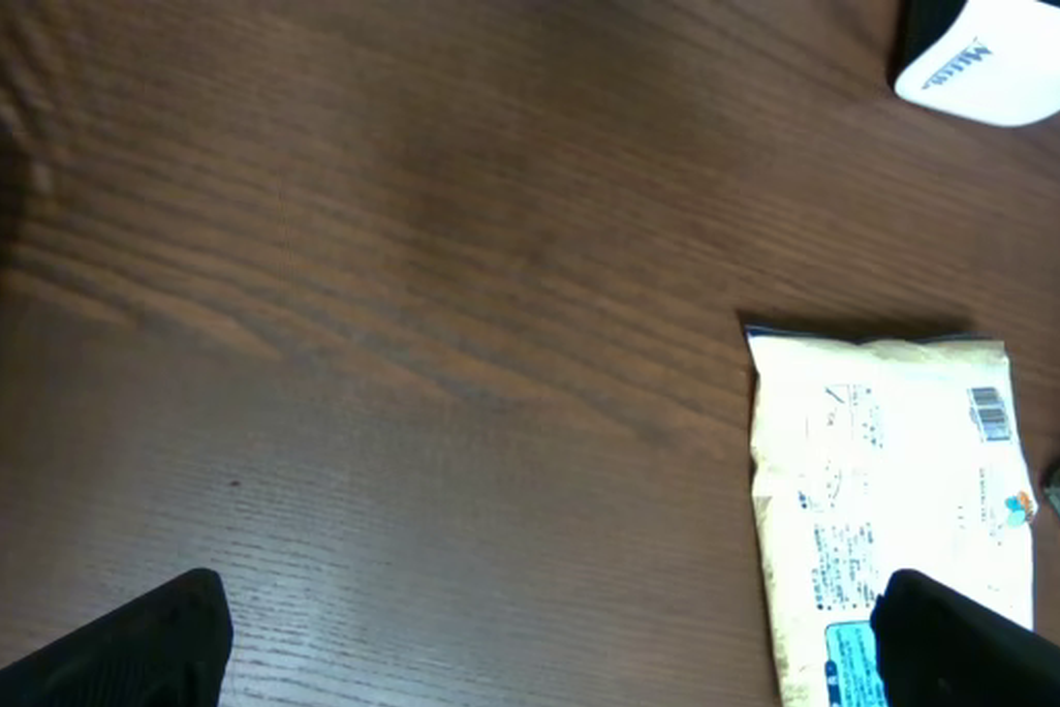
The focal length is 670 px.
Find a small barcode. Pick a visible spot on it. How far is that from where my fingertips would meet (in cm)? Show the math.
Where the fingertips would meet: at (540, 611), depth ≈ 9.5 cm
Small barcode: at (988, 404), depth ≈ 29.8 cm
Ahead = object depth - fingertip depth = 29.8 - 9.5 = 20.3 cm
Right of the fingertips ≈ 19.8 cm
Down from the fingertips ≈ -2.0 cm
Total distance = √(ahead² + right² + down²) = √(20.3² + 19.8² + (-2.0)²) = 28.4 cm
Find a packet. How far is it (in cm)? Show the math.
Location: (893, 488)
Opposite edges: (758, 537), (1027, 527)
Size in pixels = √((1027 - 758)² + (537 - 527)²) = 269 px
True size ≈ 11.7 cm
Distance = focal length × true size / size in pixels = 670 × 11.7 / 269 = 29.1 cm
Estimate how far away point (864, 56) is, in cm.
34.0
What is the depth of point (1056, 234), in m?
0.364
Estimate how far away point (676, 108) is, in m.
0.319
